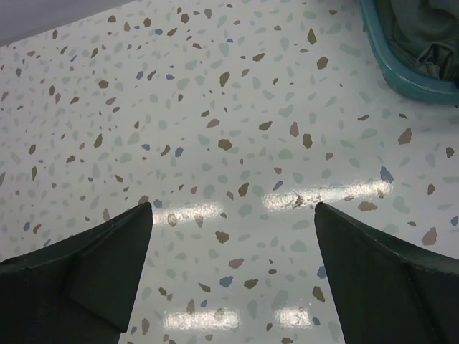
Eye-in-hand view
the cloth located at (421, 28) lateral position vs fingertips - right by 19 centimetres
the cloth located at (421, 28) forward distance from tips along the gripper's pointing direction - 21 centimetres
